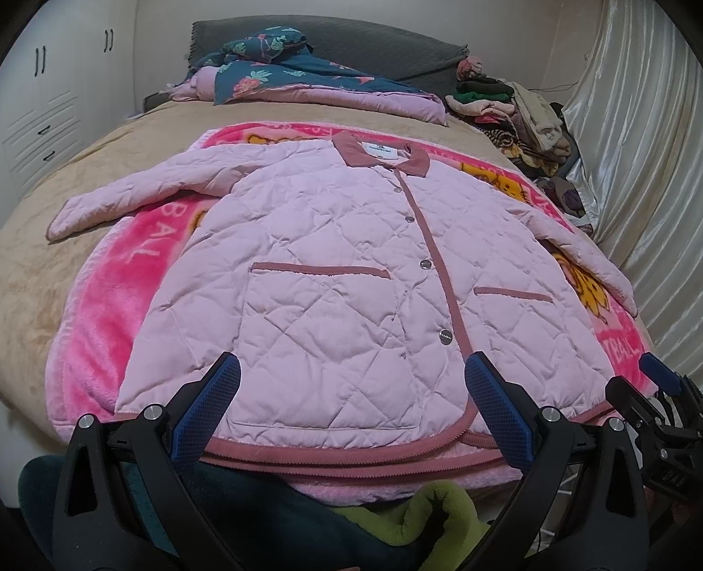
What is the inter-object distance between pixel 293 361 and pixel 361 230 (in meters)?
0.20

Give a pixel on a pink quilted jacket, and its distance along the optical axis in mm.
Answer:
[334, 282], 272 mm

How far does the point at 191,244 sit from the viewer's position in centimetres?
27.4

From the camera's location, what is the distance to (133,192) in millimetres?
338

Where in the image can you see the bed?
(30, 273)

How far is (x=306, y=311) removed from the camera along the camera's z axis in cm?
24.5

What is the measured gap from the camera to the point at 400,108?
117.4 centimetres

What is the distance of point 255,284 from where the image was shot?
25.7 cm

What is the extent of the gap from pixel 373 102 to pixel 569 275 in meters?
1.20

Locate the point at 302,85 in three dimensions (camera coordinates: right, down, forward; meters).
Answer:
(-0.237, -0.974, 1.061)

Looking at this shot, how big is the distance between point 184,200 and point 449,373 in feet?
1.46

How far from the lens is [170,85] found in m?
1.51

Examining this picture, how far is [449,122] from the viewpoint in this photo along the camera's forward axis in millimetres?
1344

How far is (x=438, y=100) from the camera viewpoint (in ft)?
4.12

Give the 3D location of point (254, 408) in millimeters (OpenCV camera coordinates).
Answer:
(-70, 90, 176)

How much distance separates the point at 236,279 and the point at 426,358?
19.7cm

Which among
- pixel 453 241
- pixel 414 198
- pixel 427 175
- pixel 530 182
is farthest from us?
pixel 530 182

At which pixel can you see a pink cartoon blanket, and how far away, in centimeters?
(115, 282), 24.1 centimeters

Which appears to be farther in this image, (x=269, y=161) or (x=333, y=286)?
(x=269, y=161)

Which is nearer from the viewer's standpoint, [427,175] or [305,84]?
[427,175]
